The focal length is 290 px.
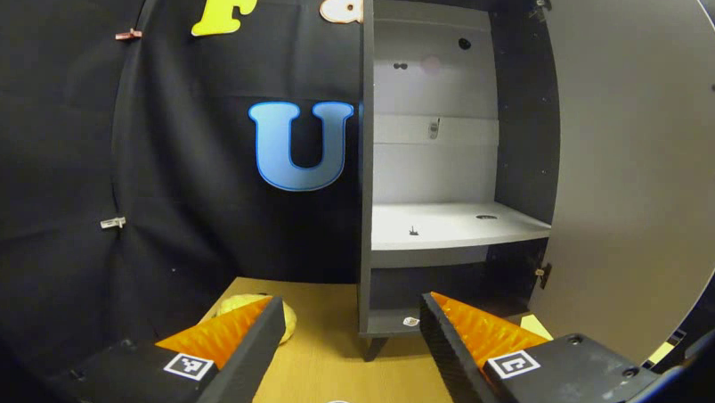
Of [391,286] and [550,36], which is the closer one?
[550,36]

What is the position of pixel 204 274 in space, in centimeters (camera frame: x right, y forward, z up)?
(-51.1, 84.2, -29.6)

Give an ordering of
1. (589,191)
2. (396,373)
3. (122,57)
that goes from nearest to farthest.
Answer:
(589,191) < (396,373) < (122,57)

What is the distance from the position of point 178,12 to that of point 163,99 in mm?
400

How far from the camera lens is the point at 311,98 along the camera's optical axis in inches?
30.79

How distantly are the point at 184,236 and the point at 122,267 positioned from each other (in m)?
0.32

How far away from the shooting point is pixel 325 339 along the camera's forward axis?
0.60m

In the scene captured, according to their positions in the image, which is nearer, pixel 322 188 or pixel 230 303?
pixel 230 303

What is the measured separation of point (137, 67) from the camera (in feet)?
2.20

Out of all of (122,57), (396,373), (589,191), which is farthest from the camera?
(122,57)

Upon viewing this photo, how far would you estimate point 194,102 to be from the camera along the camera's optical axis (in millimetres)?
736

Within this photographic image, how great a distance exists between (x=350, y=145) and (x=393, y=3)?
476mm

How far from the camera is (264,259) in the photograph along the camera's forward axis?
85.7 centimetres

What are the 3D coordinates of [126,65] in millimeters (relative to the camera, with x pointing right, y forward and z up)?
(-815, 637, 501)

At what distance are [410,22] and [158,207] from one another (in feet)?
3.21

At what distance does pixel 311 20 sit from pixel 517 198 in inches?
33.54

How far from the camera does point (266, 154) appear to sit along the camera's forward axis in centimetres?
79.3

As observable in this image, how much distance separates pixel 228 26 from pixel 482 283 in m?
1.14

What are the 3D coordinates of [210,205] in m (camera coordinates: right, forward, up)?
(-0.452, 0.799, -0.026)

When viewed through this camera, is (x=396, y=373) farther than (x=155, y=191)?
No

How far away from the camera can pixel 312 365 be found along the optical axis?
1.669ft

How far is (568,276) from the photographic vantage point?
36.5 centimetres

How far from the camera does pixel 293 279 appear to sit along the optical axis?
0.88 metres
